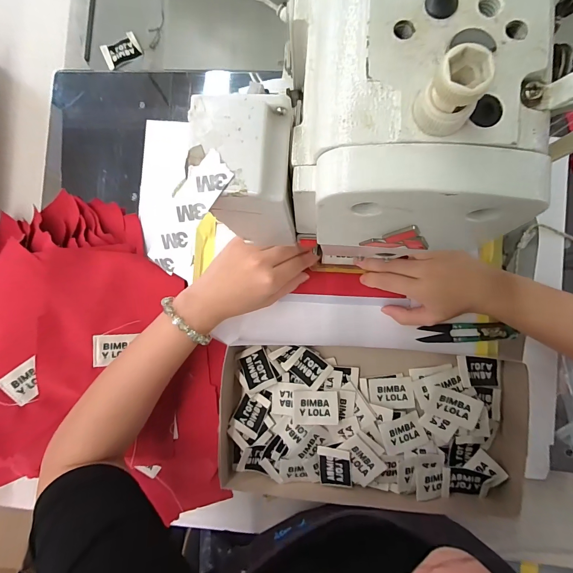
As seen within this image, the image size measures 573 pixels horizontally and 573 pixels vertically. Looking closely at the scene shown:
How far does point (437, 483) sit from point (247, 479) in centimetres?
20.9

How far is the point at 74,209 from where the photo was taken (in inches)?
15.13

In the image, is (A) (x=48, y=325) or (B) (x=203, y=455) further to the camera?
(B) (x=203, y=455)

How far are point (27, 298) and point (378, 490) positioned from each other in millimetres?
428

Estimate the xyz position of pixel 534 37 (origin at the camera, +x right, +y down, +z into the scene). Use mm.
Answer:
(92, -92, 116)

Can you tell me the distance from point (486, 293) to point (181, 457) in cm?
39.4

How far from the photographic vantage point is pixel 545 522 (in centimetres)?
37.5

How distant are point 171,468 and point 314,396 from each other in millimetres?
205

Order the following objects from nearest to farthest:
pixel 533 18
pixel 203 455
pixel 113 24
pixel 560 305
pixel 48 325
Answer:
pixel 533 18
pixel 560 305
pixel 48 325
pixel 203 455
pixel 113 24

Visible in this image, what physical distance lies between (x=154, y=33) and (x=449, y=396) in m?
0.58

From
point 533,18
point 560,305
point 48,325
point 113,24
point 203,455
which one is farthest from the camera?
point 113,24

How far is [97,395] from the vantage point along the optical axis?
0.30 meters

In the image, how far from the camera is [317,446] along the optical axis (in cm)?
34.7

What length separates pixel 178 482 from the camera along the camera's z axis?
0.39 meters

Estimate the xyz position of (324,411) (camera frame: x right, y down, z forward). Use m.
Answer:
(0.042, 0.137, 0.345)

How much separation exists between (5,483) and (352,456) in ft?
1.50

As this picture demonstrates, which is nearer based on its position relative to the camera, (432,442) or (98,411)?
(98,411)

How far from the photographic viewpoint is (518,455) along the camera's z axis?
12.88 inches

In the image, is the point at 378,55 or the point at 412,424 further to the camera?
the point at 412,424

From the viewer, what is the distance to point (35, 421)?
340 millimetres

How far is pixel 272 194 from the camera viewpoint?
139mm

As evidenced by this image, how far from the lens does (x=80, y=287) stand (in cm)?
34.6

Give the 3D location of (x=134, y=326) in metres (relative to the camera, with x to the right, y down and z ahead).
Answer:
(-0.177, 0.047, 0.365)
